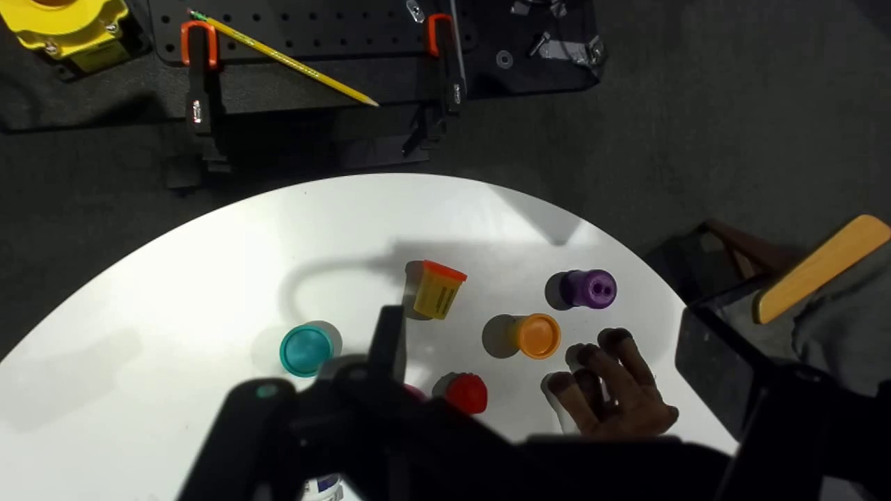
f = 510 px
how big is the purple container at (586, 286) lengthwise
Use centimetres.
Answer: I make the purple container at (586, 286) about 6.4cm.
How wide is the purple container at (586, 286), for grasping purposes? Use centimetres.
Answer: Around 4.2cm, I'd say.
What's the distance from my viewpoint to the purple container at (586, 286)? Use centimetres.
Answer: I'd say 57.9cm.
